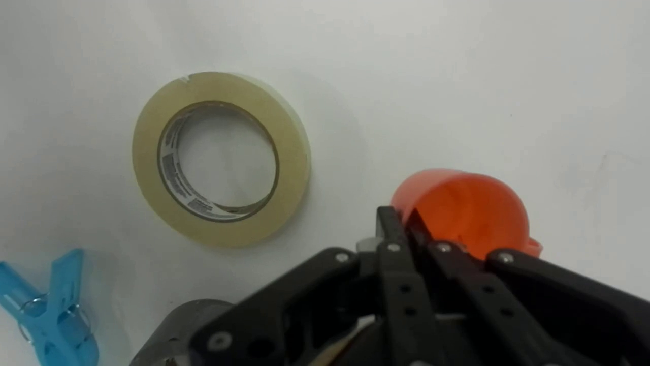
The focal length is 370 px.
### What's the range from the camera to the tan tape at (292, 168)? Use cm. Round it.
about 25 centimeters

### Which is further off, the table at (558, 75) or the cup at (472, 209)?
the table

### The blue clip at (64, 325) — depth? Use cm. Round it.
about 30 centimeters

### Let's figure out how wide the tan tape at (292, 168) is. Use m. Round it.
about 0.12 meters

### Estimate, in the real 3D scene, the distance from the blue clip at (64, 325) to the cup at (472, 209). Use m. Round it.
about 0.32 meters

